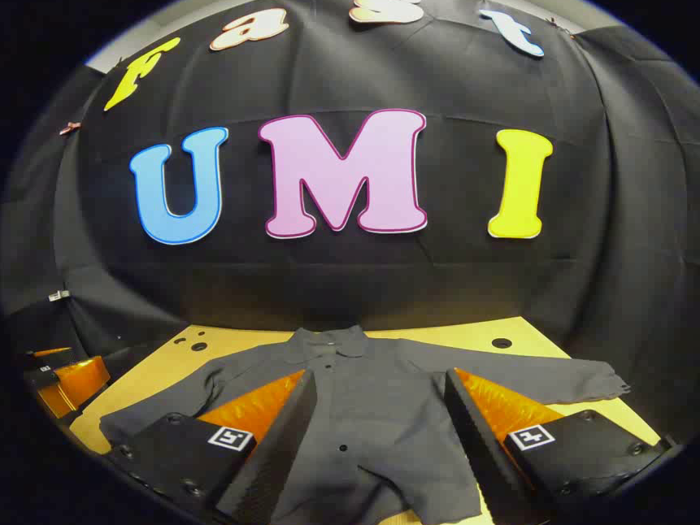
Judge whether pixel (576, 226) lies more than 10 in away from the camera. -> yes
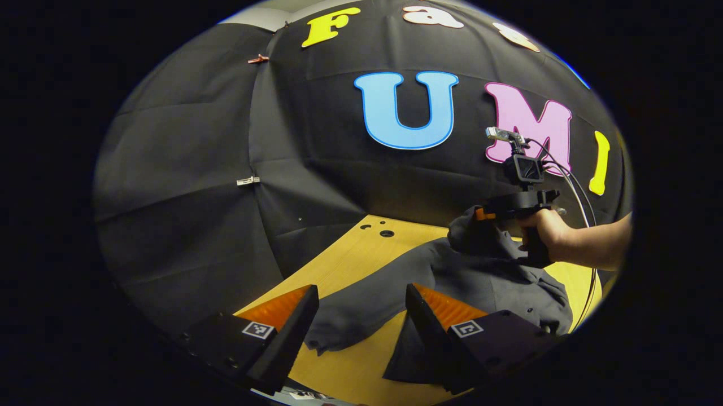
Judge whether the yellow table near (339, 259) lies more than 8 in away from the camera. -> yes
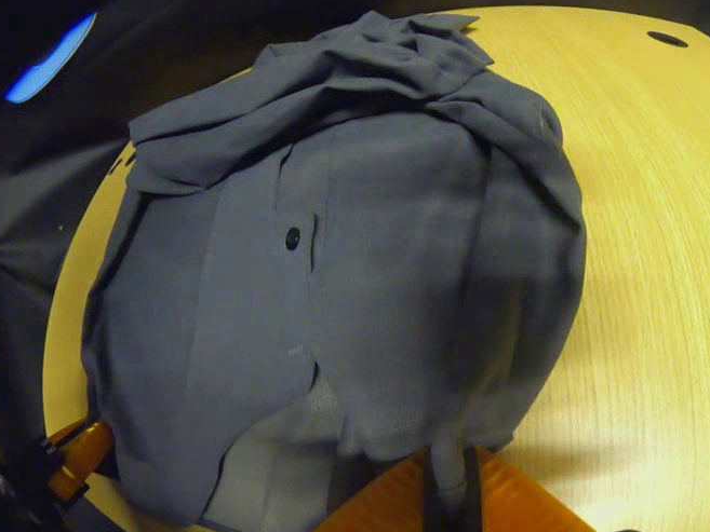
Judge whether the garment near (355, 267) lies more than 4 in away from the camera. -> yes
